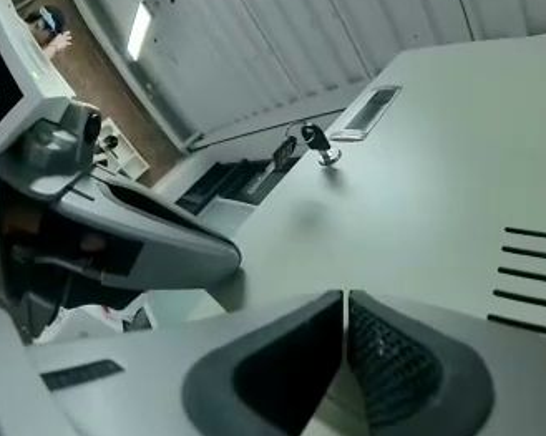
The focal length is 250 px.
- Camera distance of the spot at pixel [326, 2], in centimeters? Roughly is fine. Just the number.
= 121
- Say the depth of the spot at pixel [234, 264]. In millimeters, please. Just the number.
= 156
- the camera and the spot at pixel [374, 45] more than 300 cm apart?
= Nope
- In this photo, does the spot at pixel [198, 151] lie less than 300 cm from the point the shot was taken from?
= Nope
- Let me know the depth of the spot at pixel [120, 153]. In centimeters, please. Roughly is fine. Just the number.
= 397
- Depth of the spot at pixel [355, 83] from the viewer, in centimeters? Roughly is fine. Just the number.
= 157
